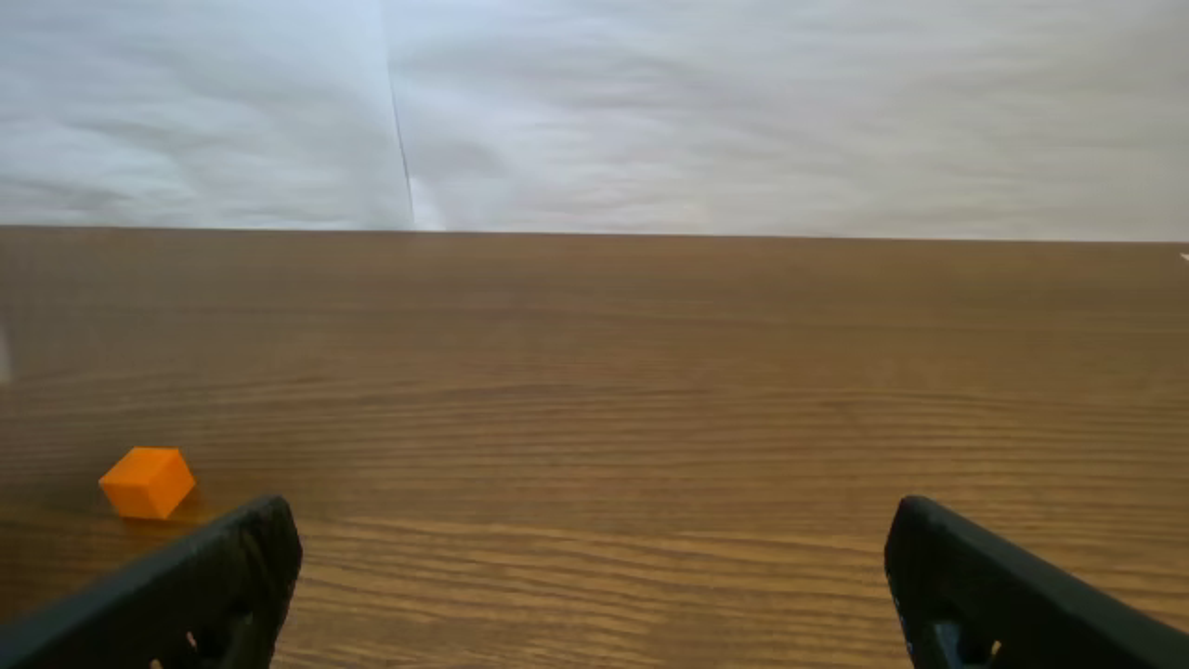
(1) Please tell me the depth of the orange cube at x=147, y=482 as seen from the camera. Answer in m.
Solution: It's 0.31 metres away.
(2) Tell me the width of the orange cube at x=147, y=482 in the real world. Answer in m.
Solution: 0.04 metres or so.
